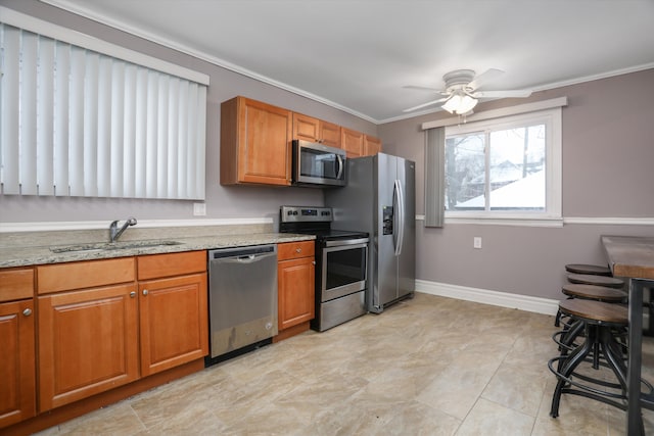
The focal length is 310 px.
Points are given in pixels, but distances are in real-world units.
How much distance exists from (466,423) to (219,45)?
126 inches

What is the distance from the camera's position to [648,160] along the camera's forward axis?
2898 millimetres

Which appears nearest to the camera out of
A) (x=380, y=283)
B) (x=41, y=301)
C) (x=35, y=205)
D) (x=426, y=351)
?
(x=41, y=301)

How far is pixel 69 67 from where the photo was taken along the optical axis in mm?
2100

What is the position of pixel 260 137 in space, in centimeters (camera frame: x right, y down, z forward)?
(-61, -74, 287)

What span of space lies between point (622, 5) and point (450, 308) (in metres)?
2.95

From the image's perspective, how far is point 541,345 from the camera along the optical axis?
2623 mm

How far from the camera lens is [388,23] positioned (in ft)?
7.61

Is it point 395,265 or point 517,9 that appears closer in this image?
point 517,9

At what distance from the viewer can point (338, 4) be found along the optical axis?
2.11 m

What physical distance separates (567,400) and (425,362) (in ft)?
2.77

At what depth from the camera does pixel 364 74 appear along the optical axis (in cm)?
318

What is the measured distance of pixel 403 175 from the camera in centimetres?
380

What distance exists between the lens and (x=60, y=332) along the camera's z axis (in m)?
1.62

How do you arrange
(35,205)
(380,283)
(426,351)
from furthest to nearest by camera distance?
1. (380,283)
2. (426,351)
3. (35,205)

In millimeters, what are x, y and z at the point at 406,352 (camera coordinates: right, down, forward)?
(636, 1084, 2514)

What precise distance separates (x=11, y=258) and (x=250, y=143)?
1.77 m

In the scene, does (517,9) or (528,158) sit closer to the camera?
(517,9)

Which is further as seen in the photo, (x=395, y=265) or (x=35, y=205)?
(x=395, y=265)

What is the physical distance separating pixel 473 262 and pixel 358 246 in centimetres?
164

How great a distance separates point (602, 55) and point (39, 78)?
14.3 ft

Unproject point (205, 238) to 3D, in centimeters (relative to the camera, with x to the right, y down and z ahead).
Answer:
(-103, 17, 266)

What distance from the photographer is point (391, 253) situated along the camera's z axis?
3621 millimetres
